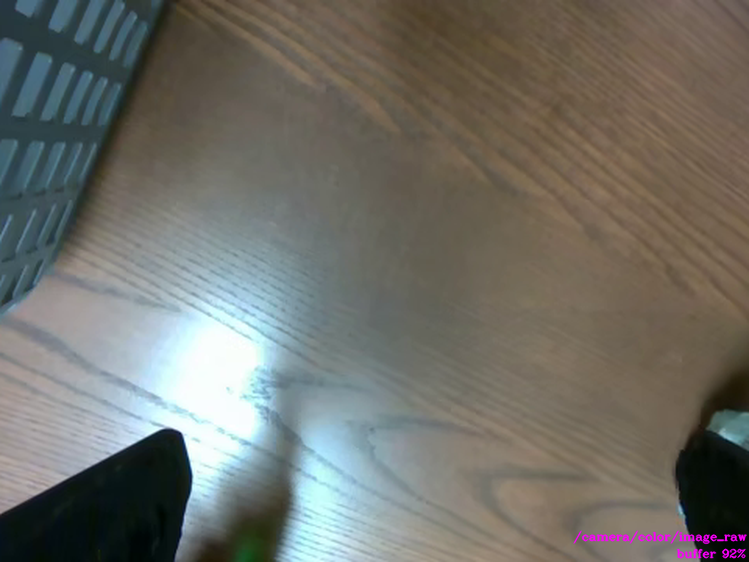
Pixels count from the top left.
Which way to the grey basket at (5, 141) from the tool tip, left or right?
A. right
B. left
B
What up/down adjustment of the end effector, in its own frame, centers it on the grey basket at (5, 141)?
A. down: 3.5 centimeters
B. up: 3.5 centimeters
B
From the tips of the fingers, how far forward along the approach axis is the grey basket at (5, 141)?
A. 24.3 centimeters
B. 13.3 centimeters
B
